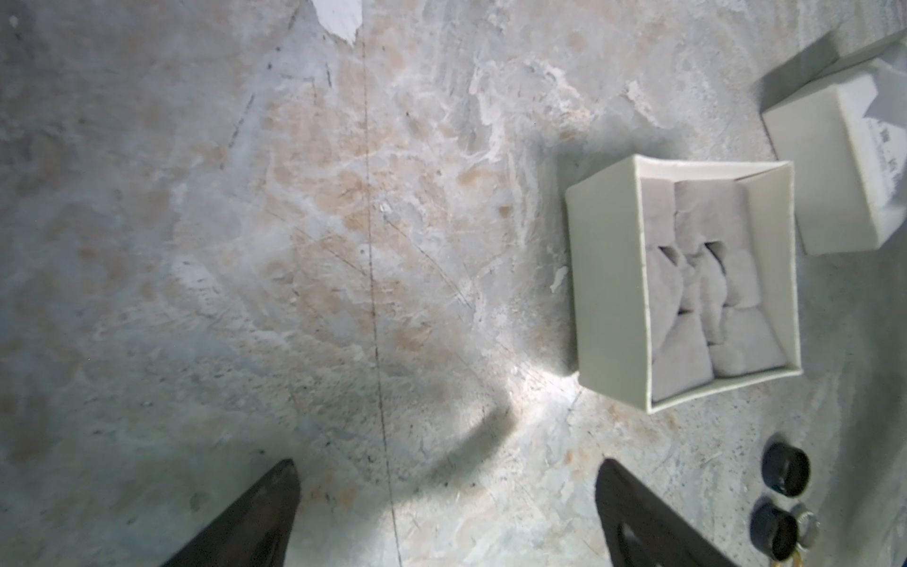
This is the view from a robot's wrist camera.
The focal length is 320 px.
To center the small white cardboard box at x=593, y=244 on the gripper's axis, what sideways and vertical motion is required?
A: left by 50mm / down by 51mm
B: right by 50mm / down by 51mm
C: left by 50mm / up by 51mm
D: right by 50mm / up by 51mm
-> D
How far ahead of the fingertips, along the gripper's axis, is the small white cardboard box at x=593, y=244?
A: 109mm
B: 67mm
C: 42mm
-> C
